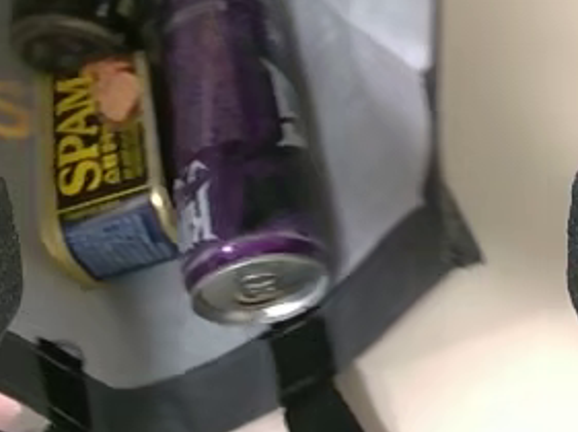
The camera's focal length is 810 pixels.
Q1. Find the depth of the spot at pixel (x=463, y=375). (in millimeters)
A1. Approx. 311 mm

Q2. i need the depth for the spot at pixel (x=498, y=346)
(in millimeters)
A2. Approx. 312 mm

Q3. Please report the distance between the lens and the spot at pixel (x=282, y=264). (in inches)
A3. Approx. 11.8 in

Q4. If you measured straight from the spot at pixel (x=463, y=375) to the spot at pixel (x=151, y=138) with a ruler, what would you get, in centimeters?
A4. Approx. 15.8 cm

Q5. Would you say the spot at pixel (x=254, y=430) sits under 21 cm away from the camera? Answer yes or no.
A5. No

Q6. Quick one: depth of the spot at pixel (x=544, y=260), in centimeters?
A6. Approx. 32.1 cm

